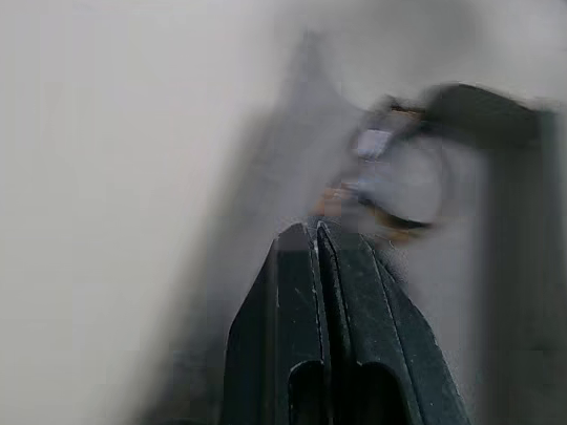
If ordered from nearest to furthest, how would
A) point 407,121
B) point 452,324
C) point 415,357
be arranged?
point 415,357, point 452,324, point 407,121

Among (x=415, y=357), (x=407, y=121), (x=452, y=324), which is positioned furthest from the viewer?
(x=407, y=121)

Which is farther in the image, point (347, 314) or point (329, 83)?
point (329, 83)

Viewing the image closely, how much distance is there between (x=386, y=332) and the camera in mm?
63

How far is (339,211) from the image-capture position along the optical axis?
15.6cm

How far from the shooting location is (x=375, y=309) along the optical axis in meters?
0.066

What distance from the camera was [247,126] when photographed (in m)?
0.175

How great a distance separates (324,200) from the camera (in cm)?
15.8

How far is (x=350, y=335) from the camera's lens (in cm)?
6.2

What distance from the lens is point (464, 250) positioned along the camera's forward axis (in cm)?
15.2

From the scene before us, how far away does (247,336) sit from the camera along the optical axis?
0.210 ft

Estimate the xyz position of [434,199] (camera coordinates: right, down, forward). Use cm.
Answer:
(5.8, -0.5, 15.9)

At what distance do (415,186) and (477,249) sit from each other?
3.2 centimetres

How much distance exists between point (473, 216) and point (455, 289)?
0.100 feet

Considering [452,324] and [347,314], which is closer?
[347,314]

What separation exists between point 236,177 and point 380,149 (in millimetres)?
61

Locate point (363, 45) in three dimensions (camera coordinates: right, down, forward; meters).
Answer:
(0.040, -0.083, 0.203)

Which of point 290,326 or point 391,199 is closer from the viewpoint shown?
point 290,326

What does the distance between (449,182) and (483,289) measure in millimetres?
43

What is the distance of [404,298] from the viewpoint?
0.227ft

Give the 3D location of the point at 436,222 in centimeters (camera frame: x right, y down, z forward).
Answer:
(5.7, 0.4, 15.5)
